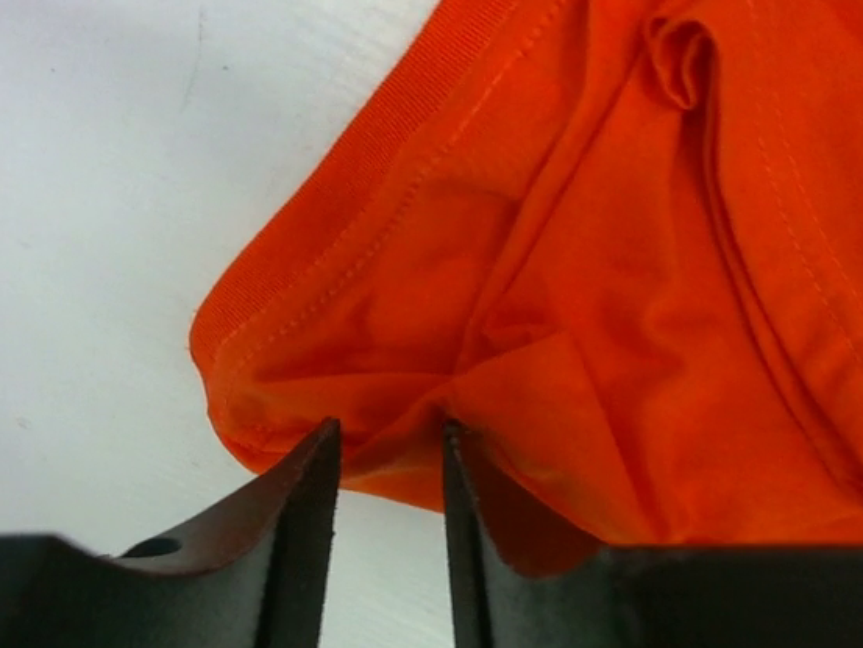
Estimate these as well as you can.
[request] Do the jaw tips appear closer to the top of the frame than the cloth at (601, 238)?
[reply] No.
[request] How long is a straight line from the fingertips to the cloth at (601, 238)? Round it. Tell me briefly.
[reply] 8 cm.
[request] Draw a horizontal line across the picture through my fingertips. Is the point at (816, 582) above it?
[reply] No.
